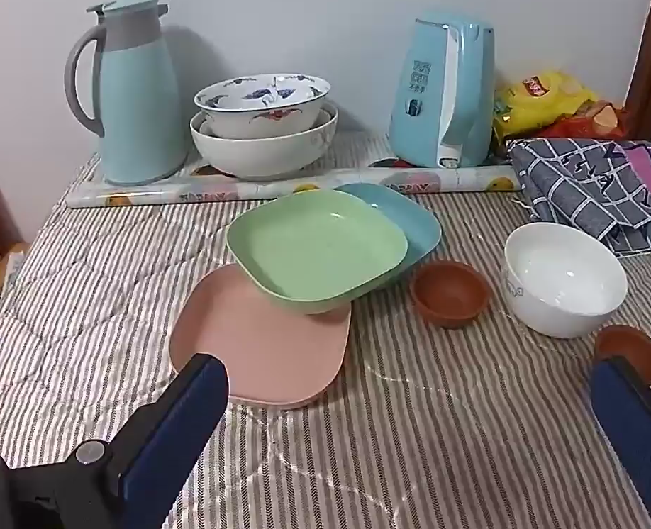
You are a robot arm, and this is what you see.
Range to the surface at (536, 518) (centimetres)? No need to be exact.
24cm.
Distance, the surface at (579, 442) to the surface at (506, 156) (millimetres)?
421mm.
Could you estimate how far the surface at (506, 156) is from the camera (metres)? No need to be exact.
0.57m.
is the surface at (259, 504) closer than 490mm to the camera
Yes.
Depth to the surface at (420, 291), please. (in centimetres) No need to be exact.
38cm.
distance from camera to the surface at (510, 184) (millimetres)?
520mm.
